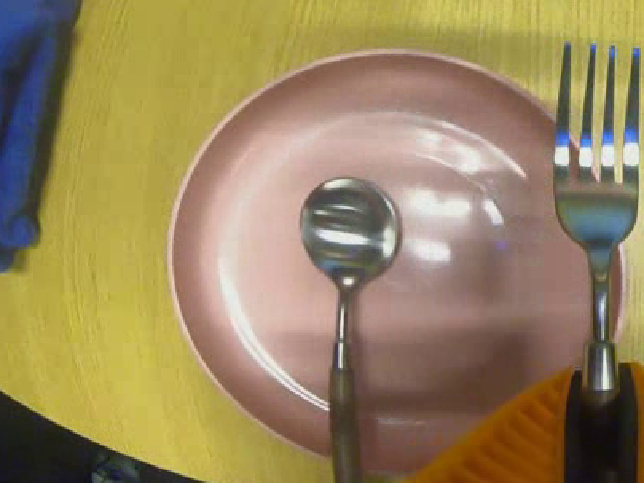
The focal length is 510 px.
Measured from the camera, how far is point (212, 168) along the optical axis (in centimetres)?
23.8

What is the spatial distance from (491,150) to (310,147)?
0.279 ft

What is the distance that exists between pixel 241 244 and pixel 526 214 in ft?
0.45

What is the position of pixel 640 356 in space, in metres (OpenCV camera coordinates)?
(0.143, 0.069, 0.207)

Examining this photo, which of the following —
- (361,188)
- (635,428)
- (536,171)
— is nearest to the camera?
(635,428)

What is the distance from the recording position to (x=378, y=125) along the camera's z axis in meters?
0.23

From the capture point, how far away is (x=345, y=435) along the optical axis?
0.696ft

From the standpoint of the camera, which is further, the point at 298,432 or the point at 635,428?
the point at 298,432

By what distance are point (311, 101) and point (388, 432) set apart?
0.17 m

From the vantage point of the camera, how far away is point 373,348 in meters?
0.24

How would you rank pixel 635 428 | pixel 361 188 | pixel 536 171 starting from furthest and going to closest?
pixel 361 188 → pixel 536 171 → pixel 635 428

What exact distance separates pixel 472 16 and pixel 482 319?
0.17 meters

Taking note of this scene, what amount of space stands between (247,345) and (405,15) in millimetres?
201

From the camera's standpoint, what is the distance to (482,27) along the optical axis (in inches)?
8.84

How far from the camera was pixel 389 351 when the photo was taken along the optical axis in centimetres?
23.3

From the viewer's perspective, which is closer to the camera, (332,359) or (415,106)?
(415,106)

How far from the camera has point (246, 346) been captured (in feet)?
0.82

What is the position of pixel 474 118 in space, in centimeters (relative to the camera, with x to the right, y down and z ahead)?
(6.5, -6.1, 21.0)

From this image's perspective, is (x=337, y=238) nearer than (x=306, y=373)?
Yes

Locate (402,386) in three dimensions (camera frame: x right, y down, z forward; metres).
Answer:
(0.031, 0.076, 0.231)

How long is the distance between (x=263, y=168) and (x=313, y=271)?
0.06 m

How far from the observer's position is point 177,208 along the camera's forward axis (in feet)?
0.76

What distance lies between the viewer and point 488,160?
21.3 centimetres
